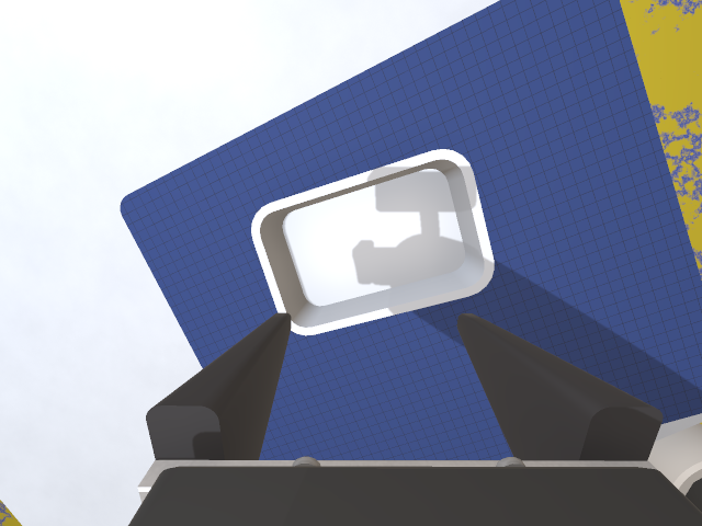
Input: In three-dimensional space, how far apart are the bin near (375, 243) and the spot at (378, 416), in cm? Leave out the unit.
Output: 18.2
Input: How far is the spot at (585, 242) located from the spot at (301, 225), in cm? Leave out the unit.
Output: 25.4
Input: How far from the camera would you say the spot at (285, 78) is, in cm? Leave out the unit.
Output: 28.1
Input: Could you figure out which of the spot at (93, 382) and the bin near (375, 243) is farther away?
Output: spot at (93, 382)
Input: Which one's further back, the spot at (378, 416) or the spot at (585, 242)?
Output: spot at (378, 416)
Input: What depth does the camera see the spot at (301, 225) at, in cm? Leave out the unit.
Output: 29.7
